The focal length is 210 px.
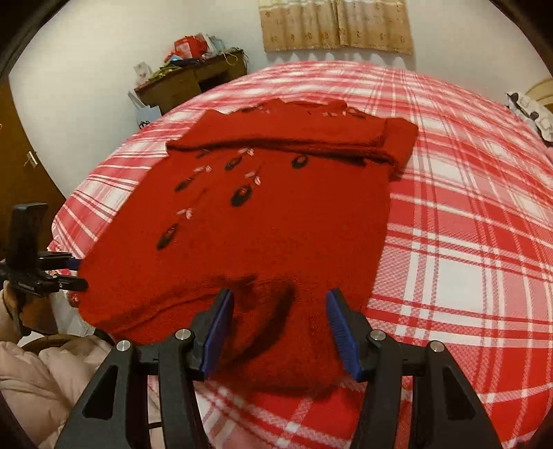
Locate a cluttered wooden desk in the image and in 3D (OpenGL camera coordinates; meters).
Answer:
(187, 79), at (-0.825, 1.425, -1.389)

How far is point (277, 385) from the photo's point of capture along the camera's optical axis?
10.4 centimetres

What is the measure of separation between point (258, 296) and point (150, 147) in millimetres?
481

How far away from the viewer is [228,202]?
0.690ft

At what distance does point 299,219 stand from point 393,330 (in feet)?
0.380

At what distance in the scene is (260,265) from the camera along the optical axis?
160 mm

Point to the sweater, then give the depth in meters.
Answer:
(277, 221), 0.184 meters

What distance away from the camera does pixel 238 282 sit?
148mm

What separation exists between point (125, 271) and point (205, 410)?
0.541 feet

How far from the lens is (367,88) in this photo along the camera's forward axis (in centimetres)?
44.7

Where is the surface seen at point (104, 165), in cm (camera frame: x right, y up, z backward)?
(-51.1, 21.2, -43.8)

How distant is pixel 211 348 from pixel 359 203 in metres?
0.162

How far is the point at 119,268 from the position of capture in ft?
0.630

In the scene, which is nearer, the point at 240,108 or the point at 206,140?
the point at 206,140

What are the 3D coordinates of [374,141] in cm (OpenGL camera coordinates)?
(11.1, 11.1, -20.9)

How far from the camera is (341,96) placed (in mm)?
399

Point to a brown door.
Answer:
[21,166]

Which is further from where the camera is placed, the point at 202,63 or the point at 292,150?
the point at 202,63

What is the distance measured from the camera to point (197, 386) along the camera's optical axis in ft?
0.377
